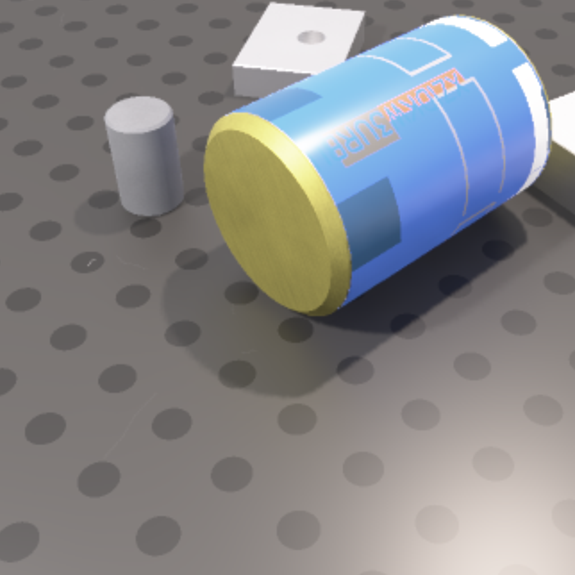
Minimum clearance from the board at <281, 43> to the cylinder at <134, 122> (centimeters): 7.3
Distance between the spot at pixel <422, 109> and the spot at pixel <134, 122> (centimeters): 11.2
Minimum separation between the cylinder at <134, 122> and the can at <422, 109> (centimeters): 3.1
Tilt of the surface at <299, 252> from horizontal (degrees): 90
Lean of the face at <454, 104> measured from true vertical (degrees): 52
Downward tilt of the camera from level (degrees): 43
